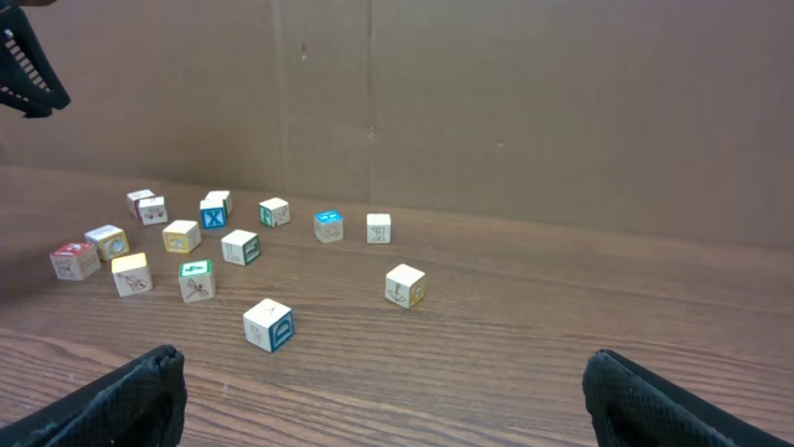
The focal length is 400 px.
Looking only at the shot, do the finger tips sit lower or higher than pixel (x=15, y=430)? higher
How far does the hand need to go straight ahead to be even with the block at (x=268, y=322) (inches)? 8.0 in
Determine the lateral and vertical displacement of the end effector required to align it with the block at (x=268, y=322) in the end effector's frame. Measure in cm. 10.7 cm left, 14.8 cm down
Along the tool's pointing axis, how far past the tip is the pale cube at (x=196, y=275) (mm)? 269 mm
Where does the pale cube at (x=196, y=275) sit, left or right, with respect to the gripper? left
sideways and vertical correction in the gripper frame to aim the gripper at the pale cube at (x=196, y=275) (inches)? 7.8 in left, 5.7 in down
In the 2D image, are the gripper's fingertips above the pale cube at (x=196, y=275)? no
